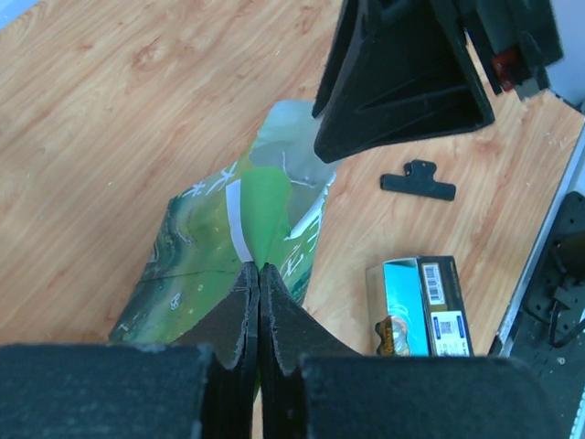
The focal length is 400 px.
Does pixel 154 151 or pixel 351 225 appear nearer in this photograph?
pixel 154 151

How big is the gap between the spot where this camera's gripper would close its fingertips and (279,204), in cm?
2.6

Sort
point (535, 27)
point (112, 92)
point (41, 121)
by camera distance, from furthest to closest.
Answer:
point (112, 92) > point (41, 121) > point (535, 27)

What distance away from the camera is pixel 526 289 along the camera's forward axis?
0.52 meters

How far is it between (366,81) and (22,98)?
44.8 centimetres

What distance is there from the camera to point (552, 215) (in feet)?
1.86

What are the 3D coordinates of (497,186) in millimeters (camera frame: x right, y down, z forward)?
(279, -45, 560)

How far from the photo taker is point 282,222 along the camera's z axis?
0.15 m

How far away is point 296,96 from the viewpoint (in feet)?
1.73

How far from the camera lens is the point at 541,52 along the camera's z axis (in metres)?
0.14

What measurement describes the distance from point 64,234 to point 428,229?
42.8cm

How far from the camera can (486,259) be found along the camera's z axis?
519 millimetres

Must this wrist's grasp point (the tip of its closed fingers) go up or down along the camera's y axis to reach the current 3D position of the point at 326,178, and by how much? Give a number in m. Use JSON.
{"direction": "up", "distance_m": 0.041}

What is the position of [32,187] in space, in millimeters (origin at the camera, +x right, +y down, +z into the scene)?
(-284, -34, 409)

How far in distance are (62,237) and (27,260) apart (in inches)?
1.58

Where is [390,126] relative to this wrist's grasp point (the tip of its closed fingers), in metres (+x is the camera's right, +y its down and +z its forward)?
(0.057, -0.061, 0.034)

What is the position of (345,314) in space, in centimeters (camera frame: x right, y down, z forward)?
(5.9, 10.7, 45.3)

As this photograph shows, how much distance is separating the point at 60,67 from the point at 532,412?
0.56 m

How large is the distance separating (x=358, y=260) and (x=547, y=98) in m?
0.42

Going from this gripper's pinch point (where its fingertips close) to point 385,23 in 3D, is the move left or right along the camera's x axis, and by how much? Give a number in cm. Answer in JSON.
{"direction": "right", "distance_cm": 4.3}

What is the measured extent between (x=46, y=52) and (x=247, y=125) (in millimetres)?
261

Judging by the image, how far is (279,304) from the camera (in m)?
0.10

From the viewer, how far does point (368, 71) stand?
0.16 m

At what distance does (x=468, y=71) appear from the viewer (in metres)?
0.14

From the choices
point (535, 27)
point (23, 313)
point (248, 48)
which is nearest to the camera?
point (535, 27)

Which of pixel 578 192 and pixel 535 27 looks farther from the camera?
pixel 578 192
